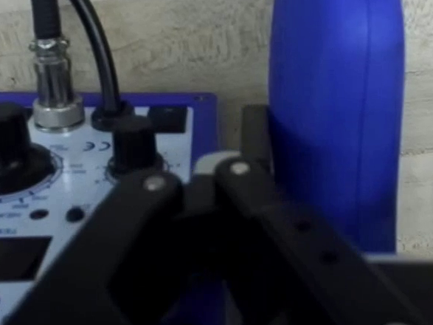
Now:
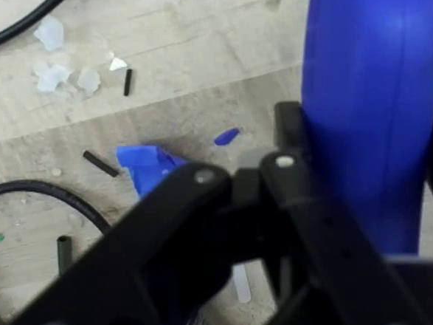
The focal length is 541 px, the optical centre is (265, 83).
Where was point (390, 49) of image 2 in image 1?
moved
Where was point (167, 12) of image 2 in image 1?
out of view
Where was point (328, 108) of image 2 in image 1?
moved
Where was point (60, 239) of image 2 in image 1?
out of view
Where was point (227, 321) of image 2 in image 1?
out of view
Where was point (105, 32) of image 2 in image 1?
out of view
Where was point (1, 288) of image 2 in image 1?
out of view
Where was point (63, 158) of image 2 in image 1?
out of view
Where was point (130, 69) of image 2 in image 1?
out of view
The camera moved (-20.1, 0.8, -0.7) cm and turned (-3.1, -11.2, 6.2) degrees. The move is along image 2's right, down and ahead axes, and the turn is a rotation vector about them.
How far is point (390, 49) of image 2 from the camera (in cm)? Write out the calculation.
Same point in image 1: it moved, so can't triangulate
Estimated depth ≈ 13.8 cm
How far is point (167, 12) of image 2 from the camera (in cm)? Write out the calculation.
Same point in image 1: out of view, so can't triangulate
Estimated depth ≈ 25.0 cm
